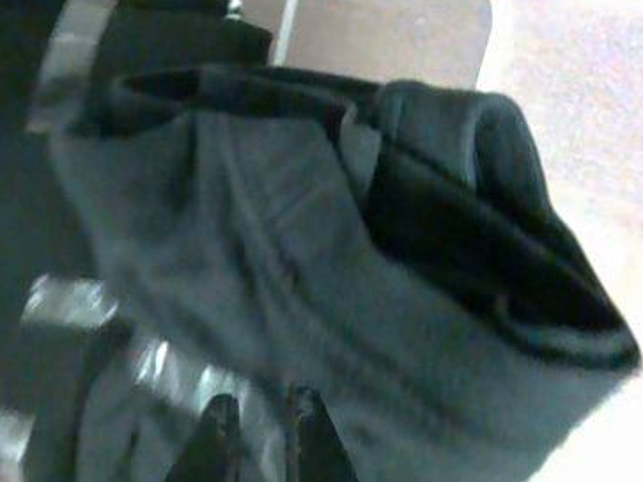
Question: Depth to point (215,169), please. In centimetres, please. No need to be exact. Just the number.
Answer: 12

Question: Is point (179,124) in excess of 15cm from the lens?
Answer: no

Question: Please report the distance between the lens and point (488,188). In centimetres, please. No need to be exact. Just the number.
Answer: 12

Question: farther from camera: point (75,284) than point (587,305)?
Answer: yes

Question: Estimate depth: point (38,318). In centimetres, please. No need to be exact. Just the number.
Answer: 15

Question: Can you estimate how far point (488,188) is from point (587,305) in centimetres? No need to be exact. Just the number.
Answer: 3

Question: i need the depth for point (18,64)
In centimetres, please. No need to be exact. Just the number.
Answer: 14

Question: Measure the straight-line distance from point (18,64) to point (215,169). In centimetres, please. No need to be exact. Just the number.
Answer: 7

